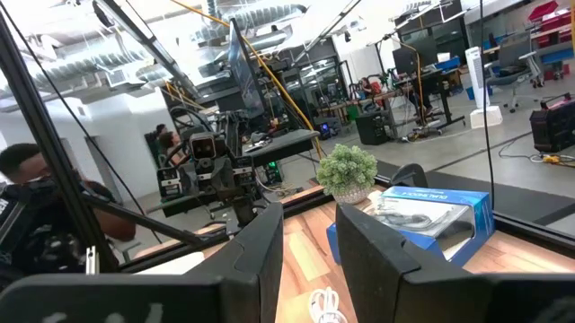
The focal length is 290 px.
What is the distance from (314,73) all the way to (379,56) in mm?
1114

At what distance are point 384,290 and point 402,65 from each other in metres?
4.501

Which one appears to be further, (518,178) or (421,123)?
(421,123)

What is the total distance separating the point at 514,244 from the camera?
1.300 ft

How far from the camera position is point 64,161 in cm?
65.1

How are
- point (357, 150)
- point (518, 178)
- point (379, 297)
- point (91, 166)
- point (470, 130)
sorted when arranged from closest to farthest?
1. point (379, 297)
2. point (357, 150)
3. point (518, 178)
4. point (470, 130)
5. point (91, 166)

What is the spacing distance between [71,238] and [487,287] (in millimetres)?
1002

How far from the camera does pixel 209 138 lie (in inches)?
22.32

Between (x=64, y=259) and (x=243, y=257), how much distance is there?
96.0cm

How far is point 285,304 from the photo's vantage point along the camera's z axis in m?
0.429

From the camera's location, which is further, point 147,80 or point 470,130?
point 147,80

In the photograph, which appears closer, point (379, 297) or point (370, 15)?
point (379, 297)

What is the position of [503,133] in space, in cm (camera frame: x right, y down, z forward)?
(248.9, -34.2, 329.8)

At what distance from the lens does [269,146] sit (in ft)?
4.048

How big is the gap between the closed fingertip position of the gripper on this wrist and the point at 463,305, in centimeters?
6.9

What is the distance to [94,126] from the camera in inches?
177.45

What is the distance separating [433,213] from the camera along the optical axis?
0.420 m

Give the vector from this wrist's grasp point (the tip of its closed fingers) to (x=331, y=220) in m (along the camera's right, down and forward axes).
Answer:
(0.091, 0.113, 0.556)

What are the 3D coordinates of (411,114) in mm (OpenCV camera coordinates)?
(1815, -711, 4222)

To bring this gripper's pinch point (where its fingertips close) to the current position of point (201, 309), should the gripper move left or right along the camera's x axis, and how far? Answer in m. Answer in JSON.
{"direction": "left", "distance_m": 0.021}

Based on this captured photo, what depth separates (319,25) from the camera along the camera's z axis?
4.882 meters

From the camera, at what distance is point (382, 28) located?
4833 millimetres

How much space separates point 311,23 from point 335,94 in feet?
4.095

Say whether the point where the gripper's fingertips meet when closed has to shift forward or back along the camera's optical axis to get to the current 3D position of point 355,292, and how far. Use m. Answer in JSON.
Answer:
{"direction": "back", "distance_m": 0.022}

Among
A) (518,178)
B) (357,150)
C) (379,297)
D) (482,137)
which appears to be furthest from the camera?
(482,137)

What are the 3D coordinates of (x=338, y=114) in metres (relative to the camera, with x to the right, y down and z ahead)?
(0.906, -0.855, 5.102)

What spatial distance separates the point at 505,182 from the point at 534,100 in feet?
7.661
